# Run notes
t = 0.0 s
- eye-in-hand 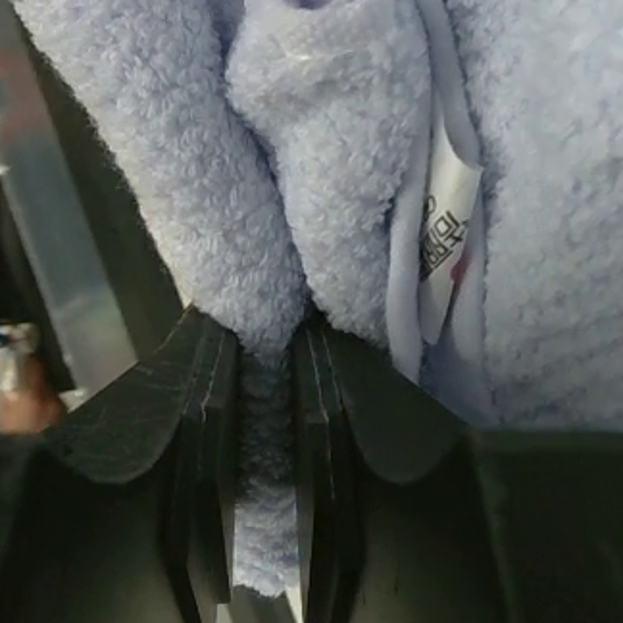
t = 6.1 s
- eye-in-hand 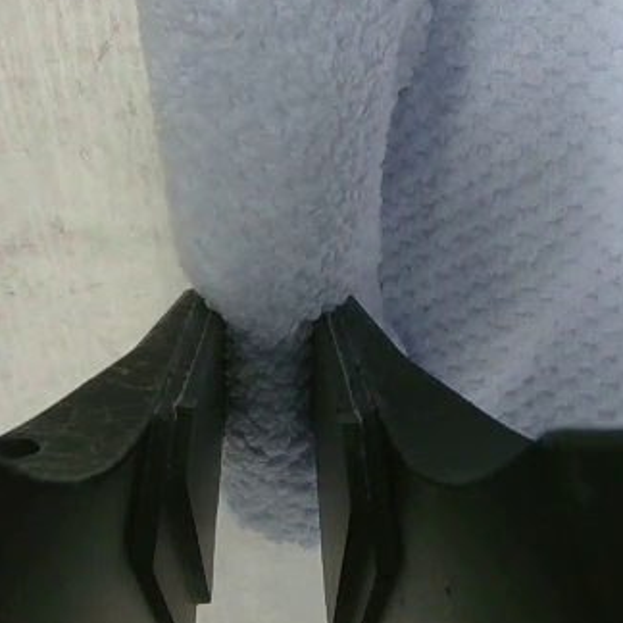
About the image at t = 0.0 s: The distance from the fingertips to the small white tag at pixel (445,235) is 6 cm.
